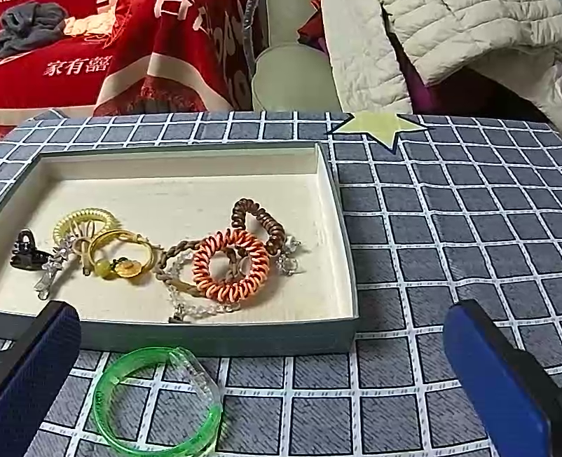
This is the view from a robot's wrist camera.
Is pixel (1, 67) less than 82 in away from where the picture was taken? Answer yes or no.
Yes.

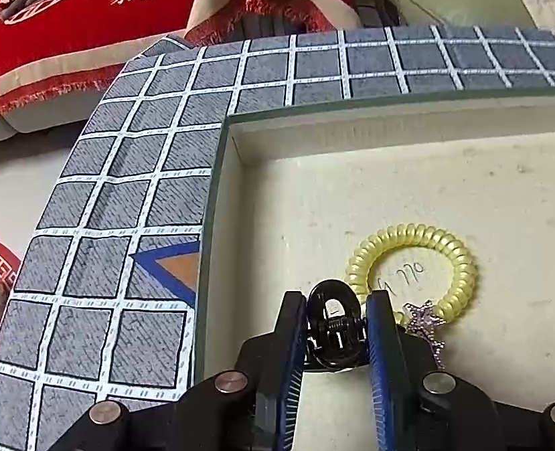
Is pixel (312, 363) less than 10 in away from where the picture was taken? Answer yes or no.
Yes.

